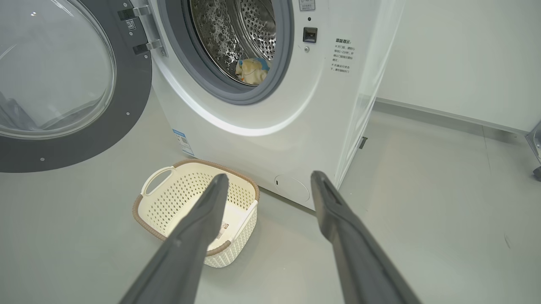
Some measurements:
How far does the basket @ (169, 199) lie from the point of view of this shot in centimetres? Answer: Around 60.8 centimetres.
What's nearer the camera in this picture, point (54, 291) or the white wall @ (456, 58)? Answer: Point (54, 291), by the look of it.
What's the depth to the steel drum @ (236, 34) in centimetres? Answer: I'd say 65.0 centimetres.
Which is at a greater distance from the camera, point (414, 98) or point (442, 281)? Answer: Looks like point (414, 98).
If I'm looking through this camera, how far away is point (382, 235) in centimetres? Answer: Around 56.4 centimetres.
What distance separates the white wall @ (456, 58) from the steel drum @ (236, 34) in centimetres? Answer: I'd say 77.0 centimetres.
